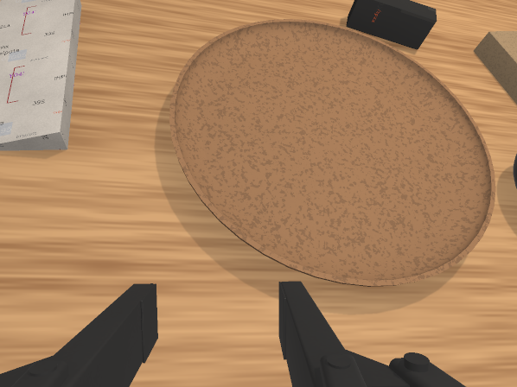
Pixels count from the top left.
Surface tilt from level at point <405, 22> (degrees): 90
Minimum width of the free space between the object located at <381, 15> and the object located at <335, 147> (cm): 2.9
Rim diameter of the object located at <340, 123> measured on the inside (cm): 21.0
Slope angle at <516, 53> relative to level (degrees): 0
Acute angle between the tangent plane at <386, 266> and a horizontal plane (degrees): 24
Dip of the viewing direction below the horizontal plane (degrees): 56
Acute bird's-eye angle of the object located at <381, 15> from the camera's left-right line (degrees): 13
